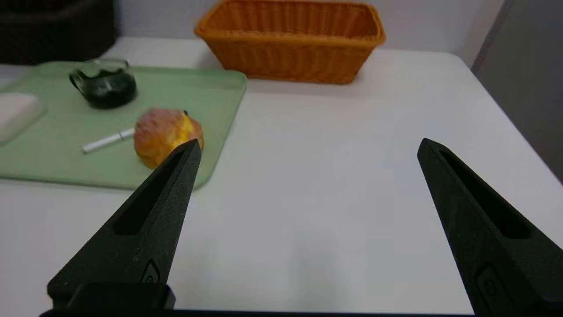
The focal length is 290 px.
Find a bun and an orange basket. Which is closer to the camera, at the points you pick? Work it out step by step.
Bun: pixel (165, 134), depth: about 30.2 cm
Orange basket: pixel (290, 42), depth: about 41.3 cm
Compare the depths: 30.2 < 41.3
Closer: bun
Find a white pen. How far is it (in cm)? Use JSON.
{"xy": [108, 139], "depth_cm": 36.0}
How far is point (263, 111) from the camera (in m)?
0.427
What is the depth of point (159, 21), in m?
0.608
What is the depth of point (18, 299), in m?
0.231
